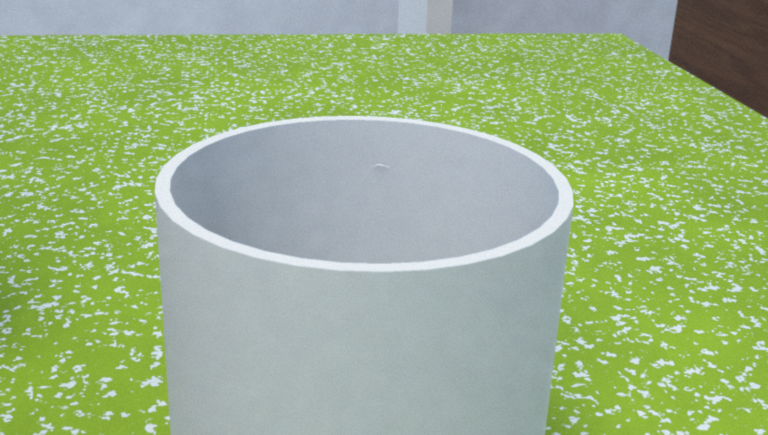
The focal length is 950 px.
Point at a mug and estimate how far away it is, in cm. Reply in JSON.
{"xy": [359, 319], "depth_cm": 17.0}
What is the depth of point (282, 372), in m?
0.177
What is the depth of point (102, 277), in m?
0.340
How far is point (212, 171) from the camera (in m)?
0.227
